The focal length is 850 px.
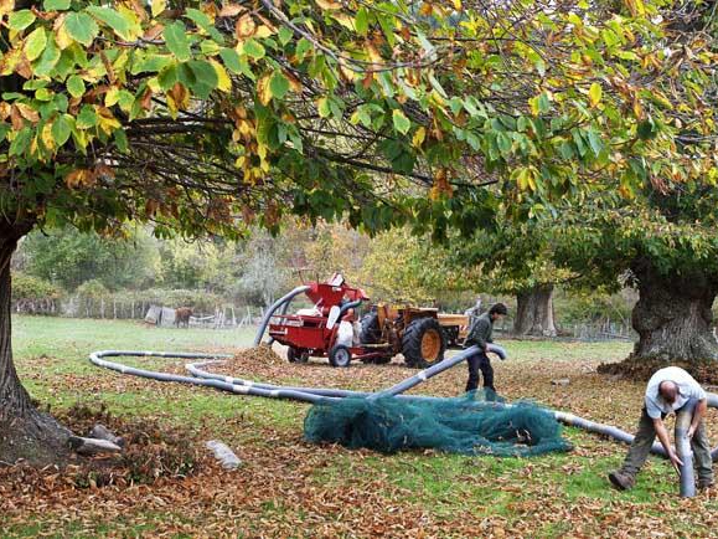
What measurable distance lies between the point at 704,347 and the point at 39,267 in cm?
3320

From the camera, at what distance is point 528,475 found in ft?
22.0

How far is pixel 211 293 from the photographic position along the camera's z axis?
42.5 meters

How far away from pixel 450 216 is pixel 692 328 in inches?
384

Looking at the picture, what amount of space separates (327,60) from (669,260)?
9.69 meters

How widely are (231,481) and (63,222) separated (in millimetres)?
2254

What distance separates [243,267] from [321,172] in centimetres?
3806

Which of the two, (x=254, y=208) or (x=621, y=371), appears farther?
(x=621, y=371)

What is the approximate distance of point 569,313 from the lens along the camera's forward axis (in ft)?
138

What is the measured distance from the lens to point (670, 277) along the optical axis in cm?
1447

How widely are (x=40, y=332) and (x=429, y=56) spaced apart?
23449 mm

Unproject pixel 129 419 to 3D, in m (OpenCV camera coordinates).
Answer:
(-2.32, 1.51, 8.59)

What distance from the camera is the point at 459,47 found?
4.88 metres

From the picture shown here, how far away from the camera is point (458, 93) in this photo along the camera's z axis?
17.1 feet

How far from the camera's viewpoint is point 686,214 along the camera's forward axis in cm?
1251

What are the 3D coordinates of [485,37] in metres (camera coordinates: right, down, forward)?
(0.73, -1.34, 4.87)

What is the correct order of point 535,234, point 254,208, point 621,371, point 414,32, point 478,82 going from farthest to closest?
point 621,371 > point 535,234 > point 254,208 > point 478,82 > point 414,32

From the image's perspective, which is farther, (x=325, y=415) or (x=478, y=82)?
(x=325, y=415)

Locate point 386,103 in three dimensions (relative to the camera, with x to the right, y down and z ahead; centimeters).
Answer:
(14, -83, 422)

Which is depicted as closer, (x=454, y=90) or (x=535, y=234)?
(x=454, y=90)

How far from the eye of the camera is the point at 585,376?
15452 millimetres

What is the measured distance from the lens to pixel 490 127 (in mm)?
4409

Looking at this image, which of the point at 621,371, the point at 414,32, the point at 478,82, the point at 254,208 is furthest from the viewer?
the point at 621,371
